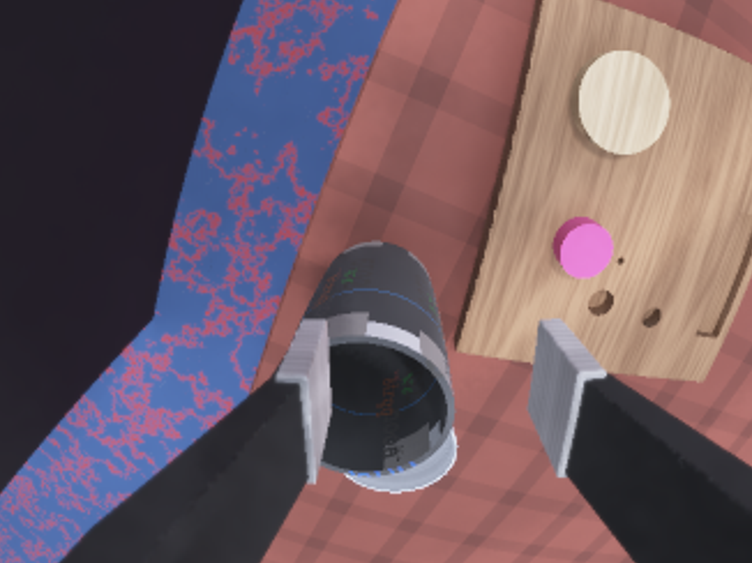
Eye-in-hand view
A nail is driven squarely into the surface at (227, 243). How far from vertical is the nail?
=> 0°
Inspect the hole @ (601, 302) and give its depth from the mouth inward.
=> 1.1 cm
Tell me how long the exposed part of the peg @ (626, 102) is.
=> 1.2 cm
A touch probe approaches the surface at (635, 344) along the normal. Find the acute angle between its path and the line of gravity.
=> 0°
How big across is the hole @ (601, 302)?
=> 1.6 cm
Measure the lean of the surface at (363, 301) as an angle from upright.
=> 1°
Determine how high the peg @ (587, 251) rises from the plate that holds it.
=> 1.3 cm
